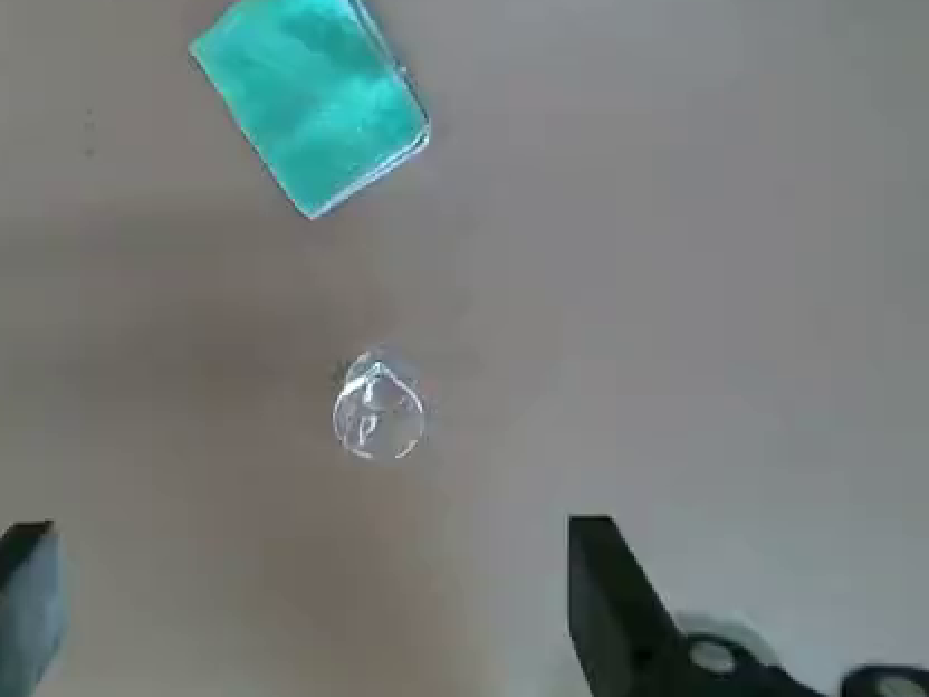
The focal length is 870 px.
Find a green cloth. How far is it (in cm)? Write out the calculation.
Location: (300, 61)
Edge pixels: (245, 131), (384, 41)
Span in pixels = sqrt((384 - 245)**2 + (131 - 41)**2) = 166 px
Actual span ~ 11.3 cm
Depth = focal length * actual span / span in pixels = 870 * 11.3 / 166 = 59.2 cm
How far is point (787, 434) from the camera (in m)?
0.633
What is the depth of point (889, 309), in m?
0.615
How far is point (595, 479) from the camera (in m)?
0.644
